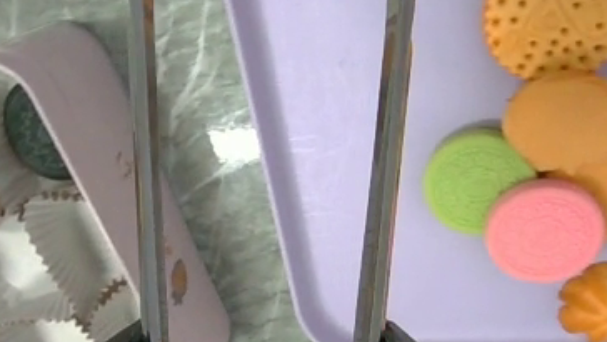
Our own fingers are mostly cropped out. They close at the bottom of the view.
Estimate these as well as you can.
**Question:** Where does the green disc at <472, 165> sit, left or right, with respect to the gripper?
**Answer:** right

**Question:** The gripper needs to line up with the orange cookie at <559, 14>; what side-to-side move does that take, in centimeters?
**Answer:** 9.4 cm to the right

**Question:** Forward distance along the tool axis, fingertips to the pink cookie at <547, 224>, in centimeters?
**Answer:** around 8.9 cm

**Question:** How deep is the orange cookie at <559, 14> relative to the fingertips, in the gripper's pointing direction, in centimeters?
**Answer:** around 11.8 cm

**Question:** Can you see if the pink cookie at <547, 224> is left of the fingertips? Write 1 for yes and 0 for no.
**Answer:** 0

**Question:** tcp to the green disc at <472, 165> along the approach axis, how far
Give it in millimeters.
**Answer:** around 108 mm

